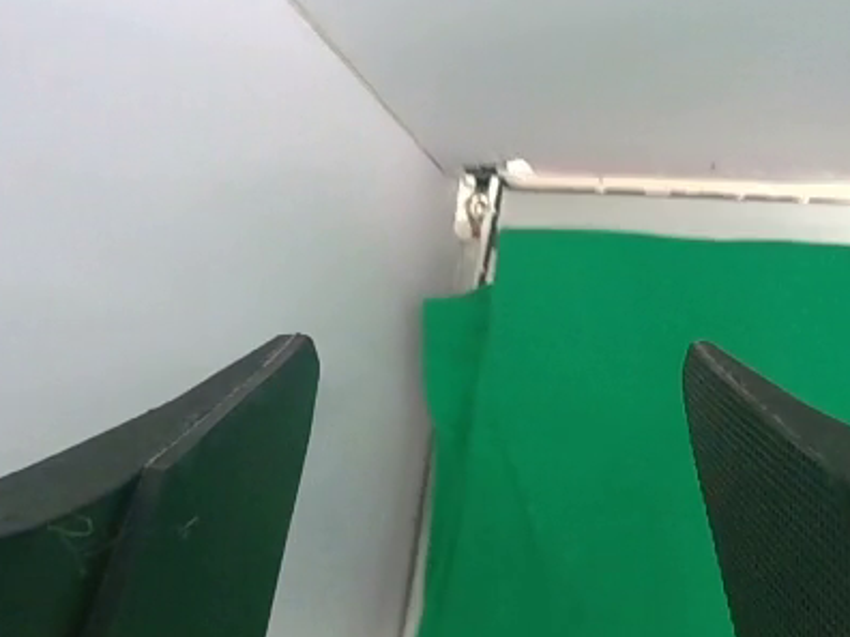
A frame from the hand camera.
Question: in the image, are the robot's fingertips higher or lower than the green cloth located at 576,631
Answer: higher

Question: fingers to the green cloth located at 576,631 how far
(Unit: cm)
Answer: 17.8 centimeters

